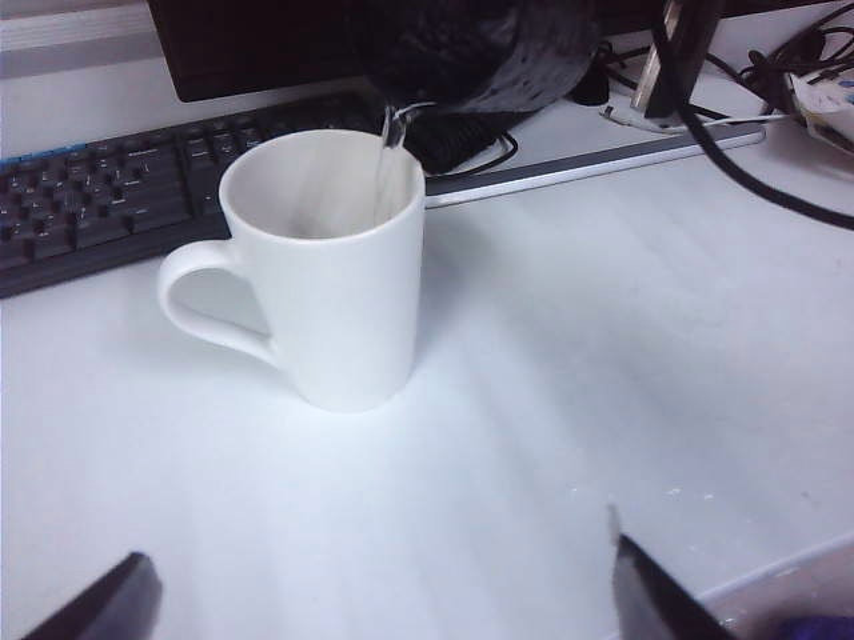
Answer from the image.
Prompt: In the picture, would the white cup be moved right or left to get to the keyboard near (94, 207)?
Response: Left.

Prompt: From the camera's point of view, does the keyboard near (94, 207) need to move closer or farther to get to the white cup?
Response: Closer.

